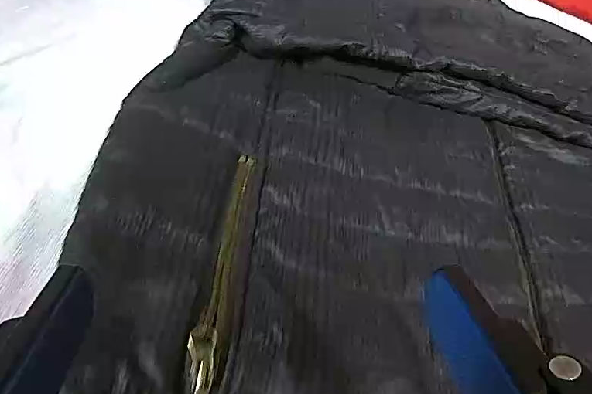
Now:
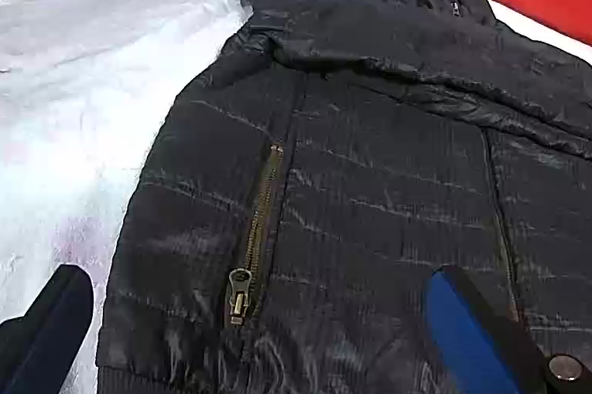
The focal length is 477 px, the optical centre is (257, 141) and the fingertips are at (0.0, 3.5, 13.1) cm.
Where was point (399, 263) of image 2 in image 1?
[402, 303]
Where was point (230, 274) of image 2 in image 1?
[191, 334]
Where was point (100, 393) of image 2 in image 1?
out of view
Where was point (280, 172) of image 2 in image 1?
[251, 192]
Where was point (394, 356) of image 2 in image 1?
out of view
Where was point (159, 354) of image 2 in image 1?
out of view
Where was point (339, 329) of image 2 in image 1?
out of view
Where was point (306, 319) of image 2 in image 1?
[289, 389]
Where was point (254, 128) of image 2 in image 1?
[218, 136]
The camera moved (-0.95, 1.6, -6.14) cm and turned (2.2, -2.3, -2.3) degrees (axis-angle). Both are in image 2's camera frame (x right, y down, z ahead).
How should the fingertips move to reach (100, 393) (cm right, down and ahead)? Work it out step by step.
Same point in image 1: out of view, so can't triangulate
Depth ≈ 19.1 cm
Right of the camera ≈ -7.3 cm
Down from the camera ≈ 11.8 cm
Offset = (right, down, depth) − fingertips = (-7.3, 11.8, 19.1) − (0.0, 3.5, 13.1) = (-7.3, 8.3, 6.0) cm
Between the fingers? no
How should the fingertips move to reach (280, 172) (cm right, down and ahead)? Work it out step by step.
Same point in image 1: (251, 192)
Lens distortion: small
With the camera's turn undone = (251, 192) rotated by (-2.2, 2.3, 2.3) degrees = (268, 211)
Shift in y = 211 − 172 = 39 px
Pixels from centre = 211 − 141 = 70 px
Depth = (focal length × move down − pixels from centre × move ahead) / shift = (477 × 1.6 − 70 × (-6.14)) / 39 = (763.2 − (-429.8)) / 39 = 1193 / 39 = 30.6 cm
Right of the camera = (x − centre x) × depth / focal length = (280 − 257) × 30.6 / 477 = 1.5 cm
Down from the camera = (y − centre y) × depth / focal length = (172 − 141) × 30.6 / 477 = 2.0 cm
Offset = (right, down, depth) − fingertips = (1.5, 2.0, 30.6) − (0.0, 3.5, 13.1) = (1.5, -1.5, 17.5) cm
Between the fingers? no
